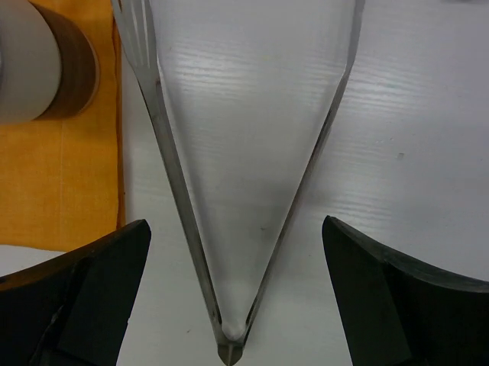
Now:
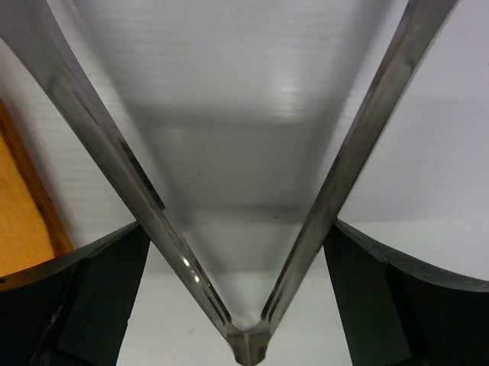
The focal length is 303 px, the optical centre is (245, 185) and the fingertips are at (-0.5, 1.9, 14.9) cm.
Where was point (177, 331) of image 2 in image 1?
[178, 330]
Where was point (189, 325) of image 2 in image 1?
[189, 326]
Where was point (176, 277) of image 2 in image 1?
[193, 269]
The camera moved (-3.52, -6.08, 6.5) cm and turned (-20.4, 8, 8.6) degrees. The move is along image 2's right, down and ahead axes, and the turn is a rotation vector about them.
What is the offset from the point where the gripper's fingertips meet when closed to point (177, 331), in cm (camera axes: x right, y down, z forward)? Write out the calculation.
Match in image 1: (178, 330)
Lens distortion: small
Without the rotation = (178, 330) rotated by (20.4, -8, -8.6) degrees = (155, 226)
Disparity in y = 226 − 331 = -105 px
Pixels from centre = 226 − 185 = 41 px
Depth = (focal length × move down − pixels from centre × move ahead) / disparity = (303 × (-6.08) − 41 × 6.5) / (-105) = (-1842.24 − 266.5) / (-105) = -2108.74 / (-105) = 20.1 cm
Right of the camera = (x − centre x) × depth / focal length = (177 − 245) × 20.1 / 303 = -4.5 cm
Down from the camera = (y − centre y) × depth / focal length = (331 − 185) × 20.1 / 303 = 9.7 cm
From the fingertips = (right, down, depth) − fingertips = (-4.5, 9.7, 20.1) − (-0.5, 1.9, 14.9) = (-4.0, 7.8, 5.2) cm
Would the fingertips close on that exact spot? no
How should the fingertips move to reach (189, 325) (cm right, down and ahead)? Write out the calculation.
Match in image 1: (189, 326)
Lens distortion: small
Without the rotation = (189, 326) rotated by (20.4, -8, -8.6) degrees = (164, 221)
Disparity in y = 221 − 325 = -104 px
Pixels from centre = 221 − 185 = 36 px
Depth = (focal length × move down − pixels from centre × move ahead) / disparity = (303 × (-6.08) − 36 × 6.5) / (-104) = (-1842.24 − 234) / (-104) = -2076.24 / (-104) = 20.0 cm
Right of the camera = (x − centre x) × depth / focal length = (189 − 245) × 20.0 / 303 = -3.7 cm
Down from the camera = (y − centre y) × depth / focal length = (325 − 185) × 20.0 / 303 = 9.2 cm
From the fingertips = (right, down, depth) − fingertips = (-3.7, 9.2, 20.0) − (-0.5, 1.9, 14.9) = (-3.2, 7.3, 5.1) cm
Would the fingertips close on that exact spot? no
